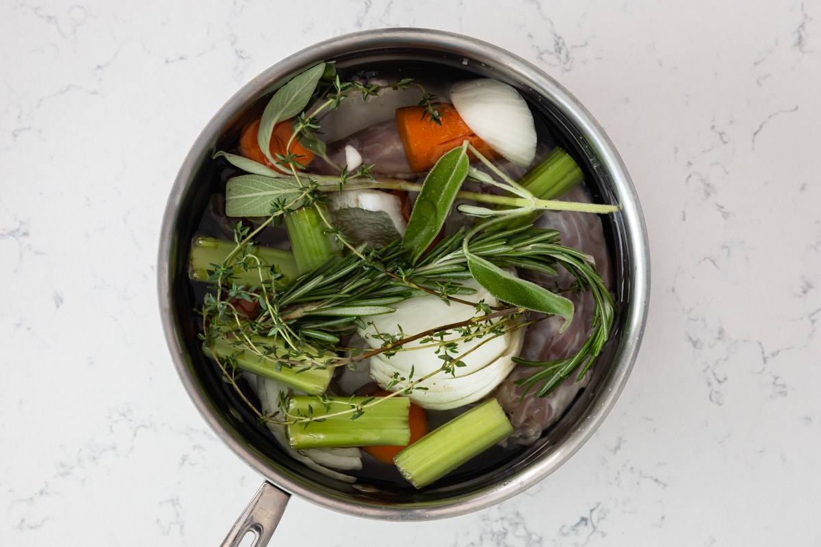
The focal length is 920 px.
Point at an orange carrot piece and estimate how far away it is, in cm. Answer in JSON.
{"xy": [434, 135], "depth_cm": 42.0}
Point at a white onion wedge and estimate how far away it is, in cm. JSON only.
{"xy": [427, 358], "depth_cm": 40.9}
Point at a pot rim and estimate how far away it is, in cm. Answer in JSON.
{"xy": [527, 81], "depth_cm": 39.7}
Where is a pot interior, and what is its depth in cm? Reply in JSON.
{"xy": [471, 476], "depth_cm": 43.3}
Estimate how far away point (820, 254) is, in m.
0.461
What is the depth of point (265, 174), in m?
0.400
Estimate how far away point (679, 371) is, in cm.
46.0
